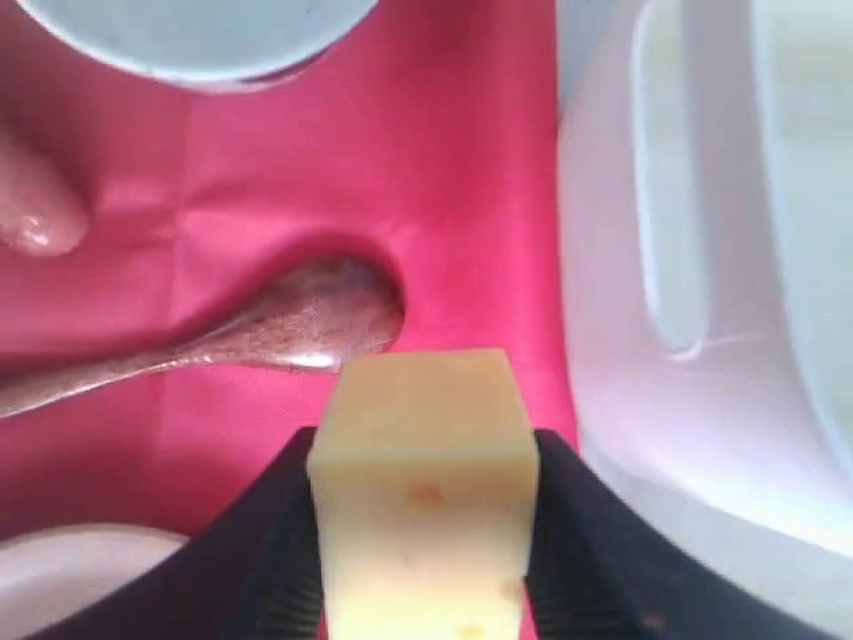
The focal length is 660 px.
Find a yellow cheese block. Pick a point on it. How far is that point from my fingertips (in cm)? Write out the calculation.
Where the fingertips would meet: pixel (432, 477), depth ≈ 12.0 cm
Yellow cheese block: pixel (424, 456), depth ≈ 9.2 cm
Ahead = object depth - fingertip depth = 9.2 - 12.0 = -2.8 cm
Right of the fingertips ≈ -0.1 cm
Down from the fingertips ≈ -1.1 cm
Total distance = √(ahead² + right² + down²) = √((-2.8)² + (-0.1)² + (-1.1)²) = 3.0 cm
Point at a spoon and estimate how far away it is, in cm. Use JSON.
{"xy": [333, 310], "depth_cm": 21.7}
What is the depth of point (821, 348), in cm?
24.6
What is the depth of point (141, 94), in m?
0.234
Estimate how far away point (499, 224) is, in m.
0.232
